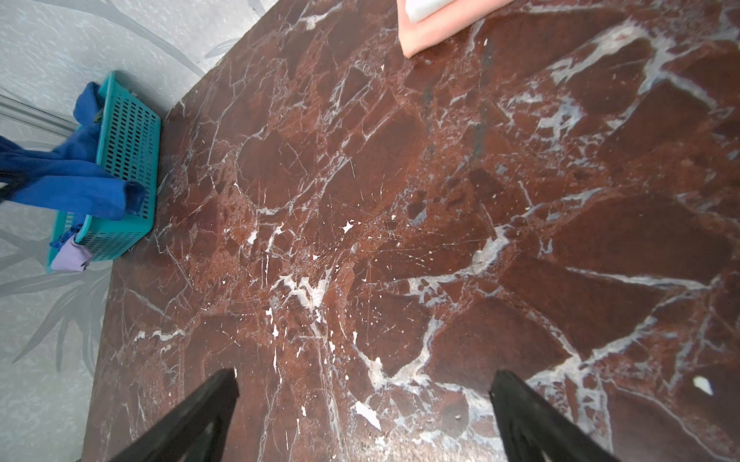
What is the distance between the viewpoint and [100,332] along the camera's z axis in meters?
0.651

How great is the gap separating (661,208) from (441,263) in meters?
0.129

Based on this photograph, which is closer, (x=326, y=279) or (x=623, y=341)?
(x=623, y=341)

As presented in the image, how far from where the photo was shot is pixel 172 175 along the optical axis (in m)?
0.536

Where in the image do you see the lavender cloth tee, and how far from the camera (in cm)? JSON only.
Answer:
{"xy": [69, 256], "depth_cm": 45.2}

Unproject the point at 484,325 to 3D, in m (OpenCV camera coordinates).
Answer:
(0.088, 0.062, 0.186)

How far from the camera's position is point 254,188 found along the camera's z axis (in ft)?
1.209

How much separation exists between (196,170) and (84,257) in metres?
0.237

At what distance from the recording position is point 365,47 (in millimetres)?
300

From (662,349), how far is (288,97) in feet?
1.372

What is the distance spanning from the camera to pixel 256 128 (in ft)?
1.297

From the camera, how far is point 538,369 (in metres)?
0.165

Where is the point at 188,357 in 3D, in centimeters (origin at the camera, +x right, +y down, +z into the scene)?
(-25.2, 17.1, 38.1)

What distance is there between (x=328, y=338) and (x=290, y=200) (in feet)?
0.523

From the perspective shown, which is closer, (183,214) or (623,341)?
(623,341)

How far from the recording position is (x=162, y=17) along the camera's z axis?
1.548ft

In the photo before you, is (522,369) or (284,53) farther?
(284,53)

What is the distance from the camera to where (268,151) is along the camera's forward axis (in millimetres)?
368
